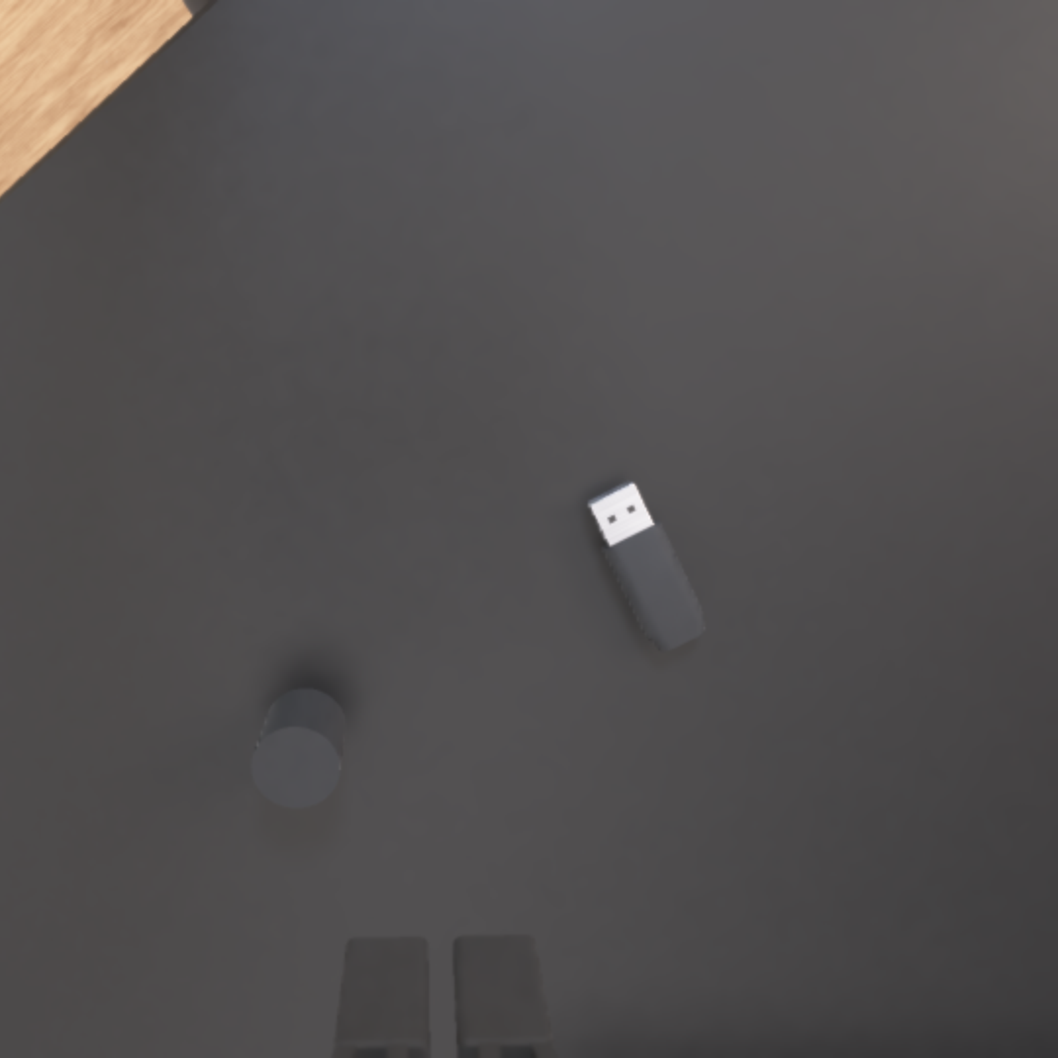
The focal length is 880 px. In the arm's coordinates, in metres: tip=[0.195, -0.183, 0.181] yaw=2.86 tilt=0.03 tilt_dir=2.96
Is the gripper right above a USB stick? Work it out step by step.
USB stick: pixel (647, 569)
Going straight down, the gripper lands at: (421, 645)
Gap right in the image ≈ 0.057 m
Gap up in the image ≈ 0.021 m
Image right, in the arm's axes = (cos(yaw), sin(yaw)) = (cos(2.86), sin(2.86)) = (-0.961, 0.278)
Image up, in the arm's axes = (-sin(yaw), cos(yaw)) = (-0.278, -0.961)
Move = gap right × image right + gap up × image up = 0.057 × (-0.961, 0.278) + 0.021 × (-0.278, -0.961) = (-0.061, -0.004) m
Goal = tip + move = (0.195, -0.183) + (-0.061, -0.004) = (0.134, -0.187) m
Length of the move = √((-0.061)² + (-0.004)²) = 0.061 m
Lined up (within 0.02 m)? 0.061 ≥ 0.02, so no
